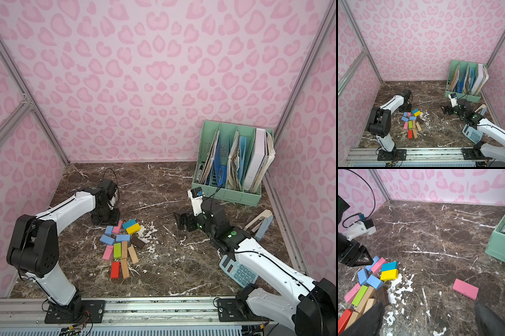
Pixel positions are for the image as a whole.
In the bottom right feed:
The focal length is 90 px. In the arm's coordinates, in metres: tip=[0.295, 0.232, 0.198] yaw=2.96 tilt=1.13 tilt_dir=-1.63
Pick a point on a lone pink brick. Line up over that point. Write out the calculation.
Lone pink brick: pixel (465, 288)
Where the gripper would land: (447, 320)
Offset right in the image ~ 0.058 m
Offset up in the image ~ 0.065 m
Image right, in the arm's axes = (cos(yaw), sin(yaw)) = (cos(2.96), sin(2.96)) = (-0.984, 0.181)
Image up, in the arm's axes = (-sin(yaw), cos(yaw)) = (-0.181, -0.984)
Move = offset right * image right + offset up * image up = 0.058 * (-0.984, 0.181) + 0.065 * (-0.181, -0.984) = (-0.069, -0.053) m
Target = tip + move = (0.295, 0.232) + (-0.069, -0.053) = (0.226, 0.179) m
Length of the move = sqrt((-0.069)**2 + (-0.053)**2) = 0.087 m
Lined up before moving (within 0.02 m)? 0.087 >= 0.02, so no
